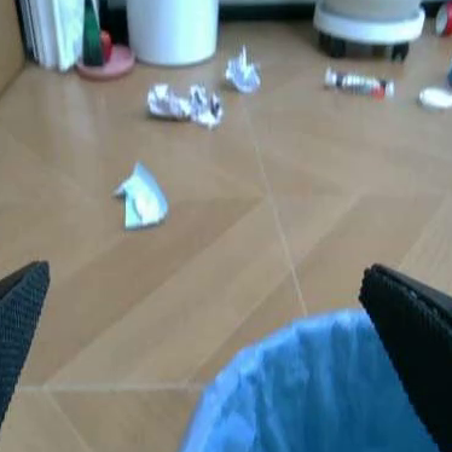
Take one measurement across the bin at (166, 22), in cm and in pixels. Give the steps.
True size ≈ 31.1 cm
Endpoints: (128, 22), (216, 22)
Apparent size = 216 - 128 = 88 px
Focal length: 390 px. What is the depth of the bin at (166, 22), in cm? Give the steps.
Distance = focal length · true size / apparent size = 390 · 31.1 / 88 = 137.8 cm
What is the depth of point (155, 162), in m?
0.930
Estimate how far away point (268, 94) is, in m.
1.196
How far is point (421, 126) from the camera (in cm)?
102.7
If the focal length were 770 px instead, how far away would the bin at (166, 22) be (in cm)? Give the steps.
Distance = focal length · true size / apparent size = 770 · 31.1 / 88 = 272.1 cm
